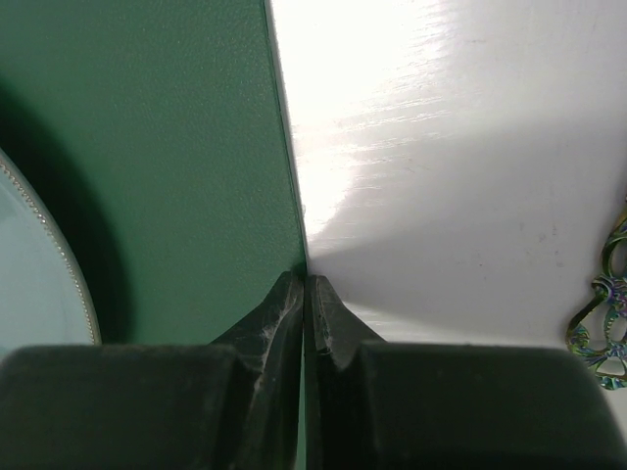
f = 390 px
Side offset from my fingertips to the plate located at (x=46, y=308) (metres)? 0.142 m left
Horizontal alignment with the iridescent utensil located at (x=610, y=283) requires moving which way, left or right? right
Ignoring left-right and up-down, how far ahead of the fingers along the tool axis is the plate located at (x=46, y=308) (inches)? approx. 0.8 in
